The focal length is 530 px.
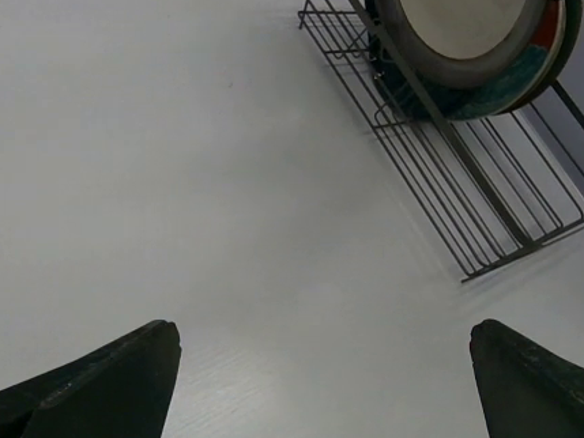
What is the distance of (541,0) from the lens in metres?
0.44

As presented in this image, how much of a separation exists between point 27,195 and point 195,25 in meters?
0.27

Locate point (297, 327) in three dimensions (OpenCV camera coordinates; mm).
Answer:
(5, 89, 433)

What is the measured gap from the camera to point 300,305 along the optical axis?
1.461ft

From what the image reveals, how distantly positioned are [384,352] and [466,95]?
30.4 cm

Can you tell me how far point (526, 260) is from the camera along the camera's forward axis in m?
0.60

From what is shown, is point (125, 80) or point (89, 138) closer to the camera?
point (89, 138)

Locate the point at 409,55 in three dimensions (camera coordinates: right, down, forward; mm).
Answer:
(123, -170, 562)

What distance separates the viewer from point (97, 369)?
105mm

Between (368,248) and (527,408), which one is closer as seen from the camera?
(527,408)

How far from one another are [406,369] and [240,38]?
0.39 metres

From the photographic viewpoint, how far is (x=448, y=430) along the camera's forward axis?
43.7 cm

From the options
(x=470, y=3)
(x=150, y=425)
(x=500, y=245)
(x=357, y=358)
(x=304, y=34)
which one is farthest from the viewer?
(x=304, y=34)

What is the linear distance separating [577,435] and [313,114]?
1.715ft

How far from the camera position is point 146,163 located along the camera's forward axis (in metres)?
0.46

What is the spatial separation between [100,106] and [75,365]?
1.320 feet

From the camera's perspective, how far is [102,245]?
40.6cm

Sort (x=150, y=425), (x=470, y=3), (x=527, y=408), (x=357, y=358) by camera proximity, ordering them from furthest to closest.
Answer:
1. (x=470, y=3)
2. (x=357, y=358)
3. (x=150, y=425)
4. (x=527, y=408)

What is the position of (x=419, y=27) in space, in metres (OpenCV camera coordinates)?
(0.131, -0.194, 0.549)

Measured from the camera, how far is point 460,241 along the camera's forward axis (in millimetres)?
568

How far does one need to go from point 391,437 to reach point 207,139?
1.006 ft

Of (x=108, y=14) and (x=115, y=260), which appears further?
(x=108, y=14)

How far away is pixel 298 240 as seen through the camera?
482 mm
